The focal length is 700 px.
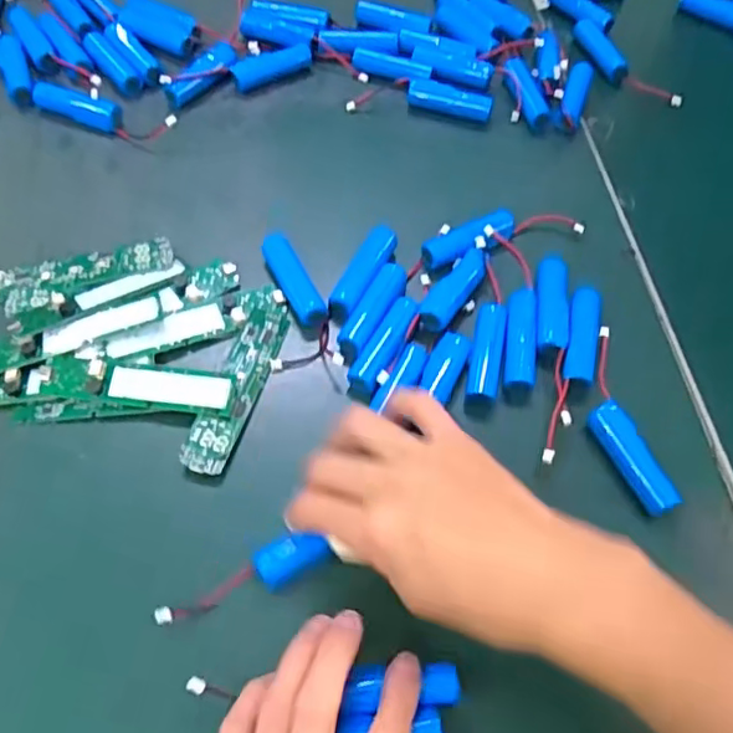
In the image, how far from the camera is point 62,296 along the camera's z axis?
1.445 ft

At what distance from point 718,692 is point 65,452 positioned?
0.344 meters

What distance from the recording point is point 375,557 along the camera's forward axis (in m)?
0.305

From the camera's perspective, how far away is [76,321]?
0.428 metres

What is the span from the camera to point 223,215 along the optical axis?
0.495 meters

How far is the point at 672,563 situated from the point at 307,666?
21.6 centimetres

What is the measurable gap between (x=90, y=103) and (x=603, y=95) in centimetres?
41.3

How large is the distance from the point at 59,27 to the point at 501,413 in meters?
0.466

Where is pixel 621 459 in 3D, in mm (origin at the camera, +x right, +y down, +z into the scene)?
(146, 53, 397)

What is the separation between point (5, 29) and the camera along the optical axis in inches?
22.42

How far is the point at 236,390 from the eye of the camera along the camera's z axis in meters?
0.414

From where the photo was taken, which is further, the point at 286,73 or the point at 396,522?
the point at 286,73

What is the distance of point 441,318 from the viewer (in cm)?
43.5

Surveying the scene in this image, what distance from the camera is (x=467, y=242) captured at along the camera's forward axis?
0.465 m

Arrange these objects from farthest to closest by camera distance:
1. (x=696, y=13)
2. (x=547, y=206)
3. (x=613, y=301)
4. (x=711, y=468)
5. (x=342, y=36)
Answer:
(x=696, y=13) > (x=342, y=36) > (x=547, y=206) > (x=613, y=301) > (x=711, y=468)

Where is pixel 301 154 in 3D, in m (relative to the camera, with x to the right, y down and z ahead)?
(-0.050, -0.161, 0.530)

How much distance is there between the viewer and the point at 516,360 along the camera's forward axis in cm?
42.6

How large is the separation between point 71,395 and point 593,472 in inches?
12.28

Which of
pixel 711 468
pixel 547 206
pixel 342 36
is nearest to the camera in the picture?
pixel 711 468

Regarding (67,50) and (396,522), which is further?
(67,50)

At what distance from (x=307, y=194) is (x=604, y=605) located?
349mm

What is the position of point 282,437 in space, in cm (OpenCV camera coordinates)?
(-5.0, 4.3, 41.6)

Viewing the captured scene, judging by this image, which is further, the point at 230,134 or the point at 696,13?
the point at 696,13
